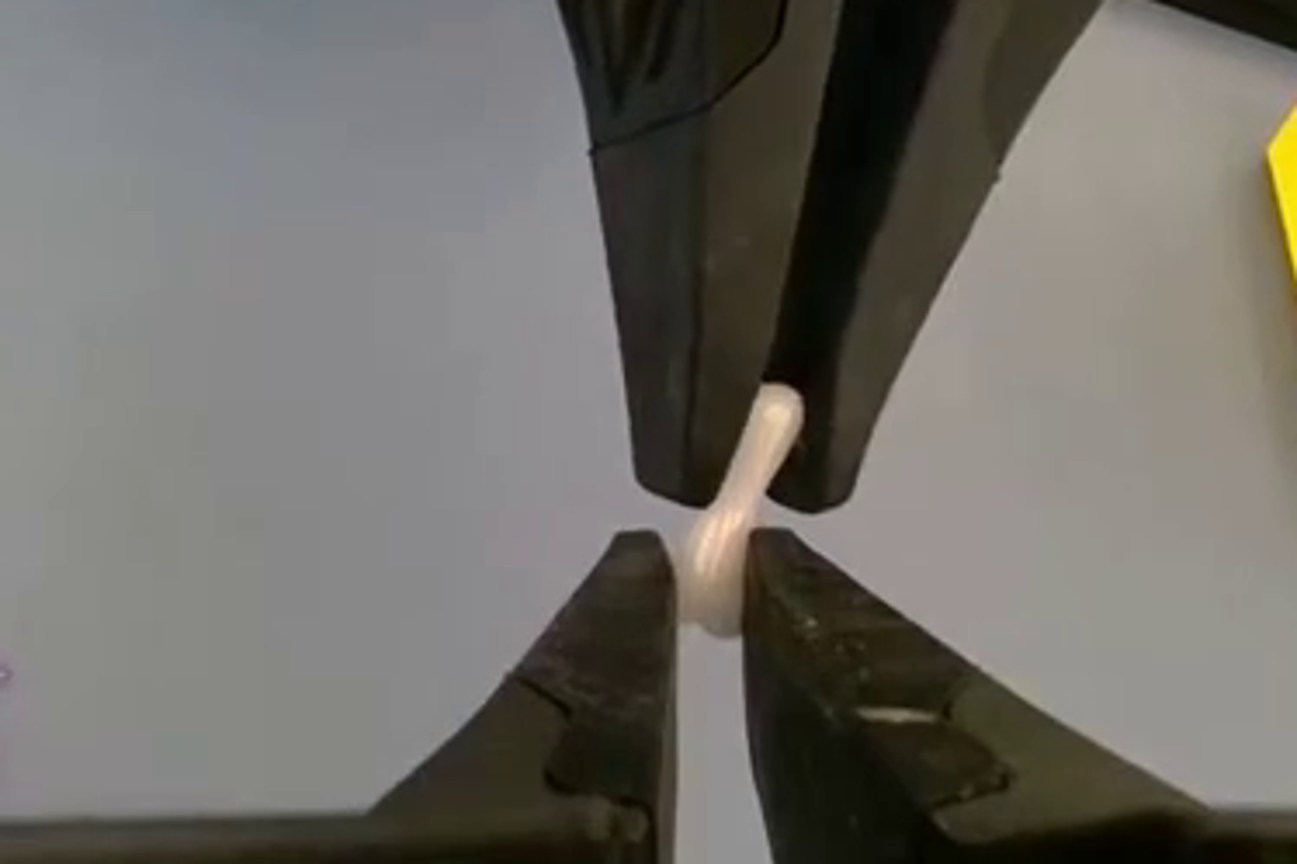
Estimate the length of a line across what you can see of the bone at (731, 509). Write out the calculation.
Actual span ≈ 2.3 cm
Edges: (697, 623), (768, 387)
Apparent span = √((768 - 697)² + (623 - 387)²) = 246 px
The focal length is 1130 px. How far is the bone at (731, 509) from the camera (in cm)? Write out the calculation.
Distance from the camera = focal length × actual span / apparent span = 1130 × 2.3 / 246 = 10.6 cm
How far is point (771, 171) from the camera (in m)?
0.097
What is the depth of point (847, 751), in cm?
7.1
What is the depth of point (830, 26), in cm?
9.4
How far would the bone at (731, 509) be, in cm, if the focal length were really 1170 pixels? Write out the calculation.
Distance from the camera = focal length × actual span / apparent span = 1170 × 2.3 / 246 = 10.9 cm
